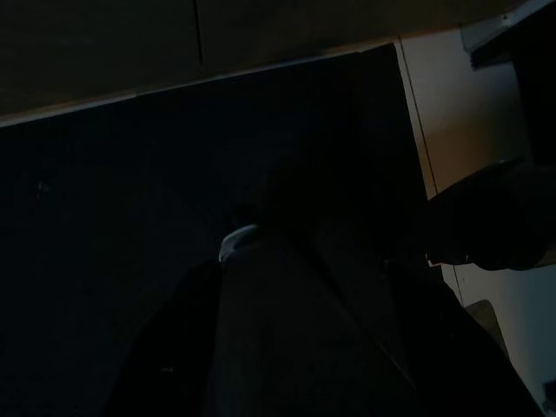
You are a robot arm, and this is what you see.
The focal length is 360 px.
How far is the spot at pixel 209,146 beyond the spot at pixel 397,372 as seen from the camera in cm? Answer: around 52.4 cm
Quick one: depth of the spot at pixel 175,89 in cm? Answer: around 60.5 cm
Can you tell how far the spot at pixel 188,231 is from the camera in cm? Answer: around 61.1 cm
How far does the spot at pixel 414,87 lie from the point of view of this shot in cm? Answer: around 67.0 cm
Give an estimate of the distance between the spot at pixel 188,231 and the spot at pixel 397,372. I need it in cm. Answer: around 54.9 cm
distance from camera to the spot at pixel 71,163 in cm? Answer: around 59.1 cm
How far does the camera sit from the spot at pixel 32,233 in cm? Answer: around 58.3 cm
